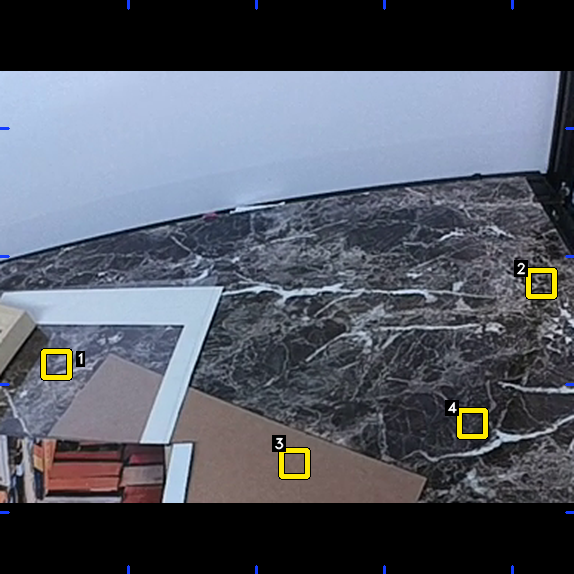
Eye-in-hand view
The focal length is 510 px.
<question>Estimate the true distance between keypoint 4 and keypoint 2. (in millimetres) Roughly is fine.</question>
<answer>162 mm</answer>
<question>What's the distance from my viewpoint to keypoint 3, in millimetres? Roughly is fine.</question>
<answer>345 mm</answer>
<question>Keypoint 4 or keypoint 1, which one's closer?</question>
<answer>Keypoint 4</answer>
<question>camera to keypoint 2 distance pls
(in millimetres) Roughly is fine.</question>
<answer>421 mm</answer>
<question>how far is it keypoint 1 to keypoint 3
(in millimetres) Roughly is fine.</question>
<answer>268 mm</answer>
